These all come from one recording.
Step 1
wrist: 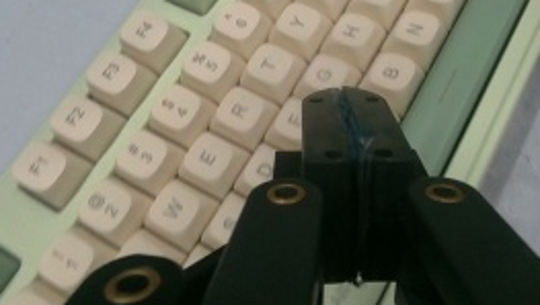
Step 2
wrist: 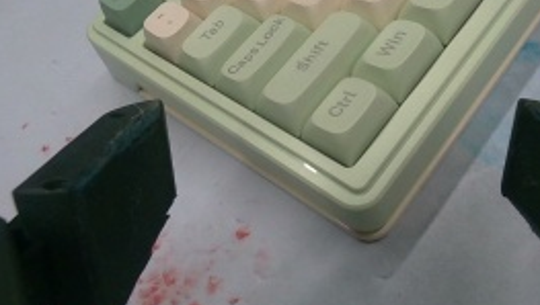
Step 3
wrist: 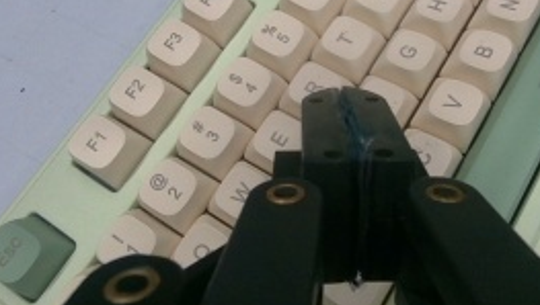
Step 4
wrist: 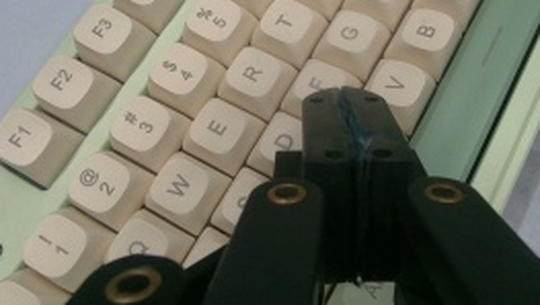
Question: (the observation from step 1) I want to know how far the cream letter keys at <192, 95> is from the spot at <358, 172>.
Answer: about 80 millimetres

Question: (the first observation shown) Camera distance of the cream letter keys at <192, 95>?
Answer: about 150 millimetres

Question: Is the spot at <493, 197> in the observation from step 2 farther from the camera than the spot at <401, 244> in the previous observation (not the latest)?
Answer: yes

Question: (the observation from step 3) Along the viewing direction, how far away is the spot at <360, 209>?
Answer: about 84 millimetres

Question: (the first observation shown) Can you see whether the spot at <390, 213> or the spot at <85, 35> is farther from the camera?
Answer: the spot at <85, 35>

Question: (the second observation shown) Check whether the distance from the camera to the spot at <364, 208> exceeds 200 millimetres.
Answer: no

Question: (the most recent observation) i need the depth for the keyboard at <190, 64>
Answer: about 130 millimetres

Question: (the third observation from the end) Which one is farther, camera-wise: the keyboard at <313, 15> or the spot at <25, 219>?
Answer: the keyboard at <313, 15>

